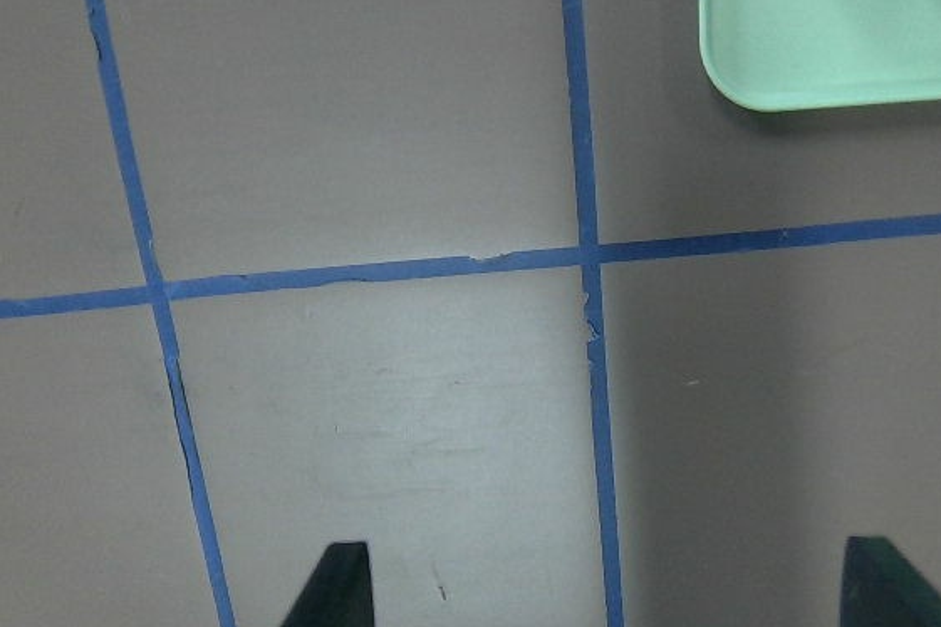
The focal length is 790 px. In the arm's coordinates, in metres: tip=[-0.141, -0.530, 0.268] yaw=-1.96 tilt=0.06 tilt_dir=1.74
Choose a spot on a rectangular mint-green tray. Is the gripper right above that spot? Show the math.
Rectangular mint-green tray: pixel (790, 37)
Spot straight below the gripper: (605, 323)
Offset right in the picture ≈ 0.089 m
Offset up in the picture ≈ 0.140 m
Picture right, in the arm's axes = (cos(yaw), sin(yaw)) = (cos(-1.96), sin(-1.96)) = (-0.379, -0.925)
Picture up, in the arm's axes = (-sin(yaw), cos(yaw)) = (0.925, -0.379)
Move = offset right × picture right + offset up × picture up = 0.089 × (-0.379, -0.925) + 0.140 × (0.925, -0.379) = (0.096, -0.135) m
Target = tip + move = (-0.141, -0.530) + (0.096, -0.135) = (-0.045, -0.665) m
Distance to move = √(0.096² + (-0.135)²) = 0.166 m
Lined up (within 0.02 m)? 0.166 ≥ 0.02, so no
